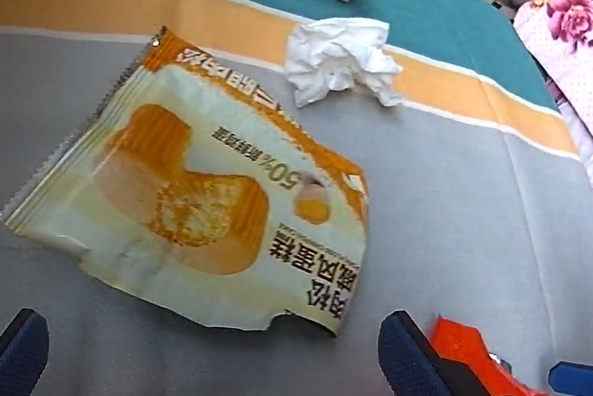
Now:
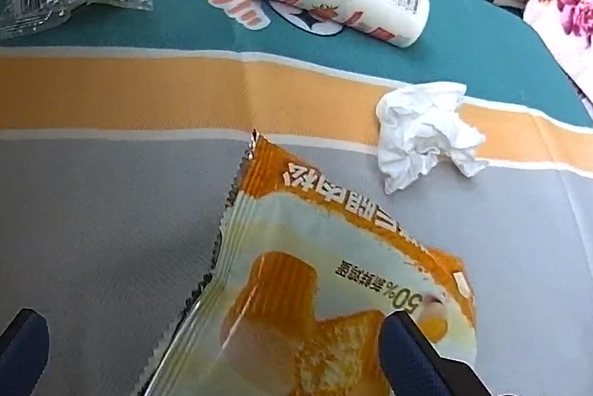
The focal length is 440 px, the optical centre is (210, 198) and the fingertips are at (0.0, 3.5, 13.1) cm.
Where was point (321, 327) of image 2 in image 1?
[190, 176]
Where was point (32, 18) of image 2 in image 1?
out of view
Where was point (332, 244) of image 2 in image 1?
[211, 111]
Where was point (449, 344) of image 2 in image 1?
[333, 231]
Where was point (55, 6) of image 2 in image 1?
out of view
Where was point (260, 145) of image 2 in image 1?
[167, 37]
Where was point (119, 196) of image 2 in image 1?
[50, 76]
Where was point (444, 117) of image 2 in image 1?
[358, 43]
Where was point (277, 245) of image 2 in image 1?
[157, 100]
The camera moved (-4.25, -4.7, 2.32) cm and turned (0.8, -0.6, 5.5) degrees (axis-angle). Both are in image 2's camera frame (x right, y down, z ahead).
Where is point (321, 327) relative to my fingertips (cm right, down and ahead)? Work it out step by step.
Same point in image 1: (190, 176)
Lens distortion: small
Corrected for the turn = (190, 176) rotated by (-0.8, 0.6, -5.5) degrees = (193, 184)
Shift in y = 184 - 327 = -143 px
Pixels from centre = 184 - 198 = -14 px
Depth = (focal length * move down - pixels from centre * move ahead) / shift = (440 * (-4.7) - (-14) * 2.32) / (-143) = (-2068 - (-32.48)) / (-143) = -2035.52 / (-143) = 14.2 cm
Right of the camera ~ 3.8 cm
Down from the camera ~ 4.4 cm
From the fingertips = (right, down, depth) - fingertips = (3.8, 4.4, 14.2) - (0.0, 3.5, 13.1) = (3.8, 0.9, 1.1) cm
If I closed now, would that point be between the fingertips? maybe
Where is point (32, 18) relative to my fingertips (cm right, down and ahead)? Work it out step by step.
Same point in image 1: out of view, so can't triangulate
Depth by eye ~ 19.4 cm
Right of the camera ~ -8.9 cm
Down from the camera ~ -9.0 cm
From the fingertips = (right, down, depth) - fingertips = (-8.9, -9.0, 19.4) - (0.0, 3.5, 13.1) = (-8.9, -12.5, 6.3) cm
If I closed now, would that point be between the fingertips? no
